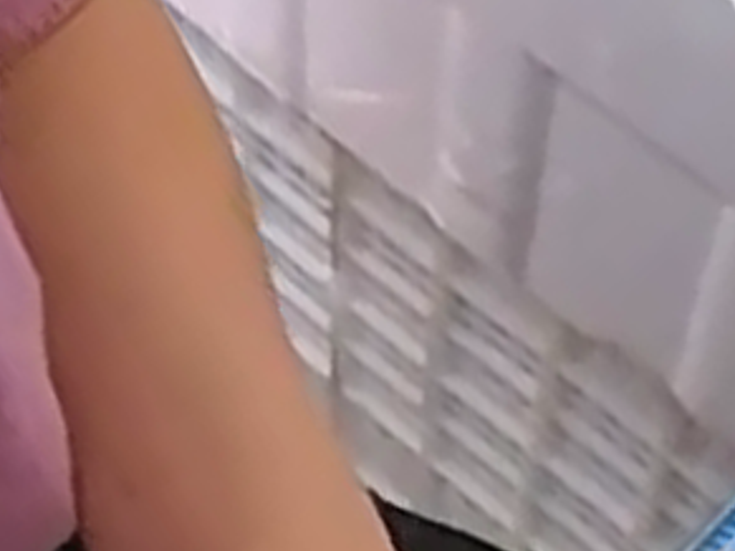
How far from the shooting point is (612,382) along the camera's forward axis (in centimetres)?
86.6

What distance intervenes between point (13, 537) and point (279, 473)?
0.201ft

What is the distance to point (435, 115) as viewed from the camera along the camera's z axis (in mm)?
719

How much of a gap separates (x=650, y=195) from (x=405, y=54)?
0.116 meters

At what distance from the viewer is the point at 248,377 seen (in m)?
0.392

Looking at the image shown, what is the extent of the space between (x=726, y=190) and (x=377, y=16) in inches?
6.37

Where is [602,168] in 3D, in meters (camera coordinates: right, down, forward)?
(0.082, -0.037, 0.663)

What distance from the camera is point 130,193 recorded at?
1.313 ft

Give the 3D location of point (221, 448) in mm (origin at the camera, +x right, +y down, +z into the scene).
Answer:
(-30, 36, 385)

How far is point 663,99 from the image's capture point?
61.0 cm

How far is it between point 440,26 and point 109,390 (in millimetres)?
321

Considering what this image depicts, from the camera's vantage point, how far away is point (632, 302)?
2.306ft

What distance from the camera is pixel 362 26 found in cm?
71.7

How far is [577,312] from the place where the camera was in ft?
2.441

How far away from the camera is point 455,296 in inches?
36.59

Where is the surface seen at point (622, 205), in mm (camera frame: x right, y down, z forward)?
(89, -24, 665)
